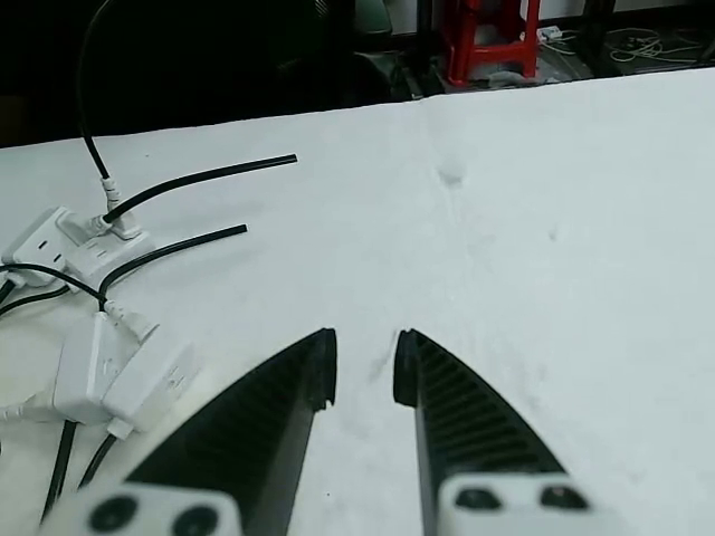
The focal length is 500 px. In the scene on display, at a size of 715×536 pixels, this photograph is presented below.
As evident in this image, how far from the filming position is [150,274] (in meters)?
0.322

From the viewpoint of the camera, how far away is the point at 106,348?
0.250 metres

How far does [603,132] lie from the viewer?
0.396 meters

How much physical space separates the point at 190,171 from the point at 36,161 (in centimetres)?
13.6

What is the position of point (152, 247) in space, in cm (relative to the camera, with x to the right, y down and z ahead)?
(-14.1, -1.4, 33.0)

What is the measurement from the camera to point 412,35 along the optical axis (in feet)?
5.176

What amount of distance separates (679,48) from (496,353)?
5.490 ft

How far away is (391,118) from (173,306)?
237 millimetres

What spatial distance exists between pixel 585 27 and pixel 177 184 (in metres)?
1.650

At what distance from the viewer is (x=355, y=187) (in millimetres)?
368

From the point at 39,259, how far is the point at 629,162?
0.404 metres

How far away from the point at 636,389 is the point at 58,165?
1.430ft

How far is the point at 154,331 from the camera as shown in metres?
0.262

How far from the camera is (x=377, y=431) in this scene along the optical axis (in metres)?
0.245

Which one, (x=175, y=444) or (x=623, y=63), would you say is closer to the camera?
(x=175, y=444)

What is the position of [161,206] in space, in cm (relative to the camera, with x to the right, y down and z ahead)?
(-14.9, -4.5, 36.5)

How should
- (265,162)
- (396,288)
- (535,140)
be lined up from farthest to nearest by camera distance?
(535,140) > (265,162) > (396,288)

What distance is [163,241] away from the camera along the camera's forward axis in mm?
340

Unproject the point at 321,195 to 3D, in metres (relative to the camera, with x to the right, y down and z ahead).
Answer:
(-0.034, -0.052, 0.364)

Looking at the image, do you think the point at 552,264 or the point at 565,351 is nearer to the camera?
the point at 565,351

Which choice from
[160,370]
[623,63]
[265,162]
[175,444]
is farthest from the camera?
[623,63]

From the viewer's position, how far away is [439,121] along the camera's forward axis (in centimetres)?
41.9

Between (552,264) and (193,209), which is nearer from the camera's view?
(552,264)
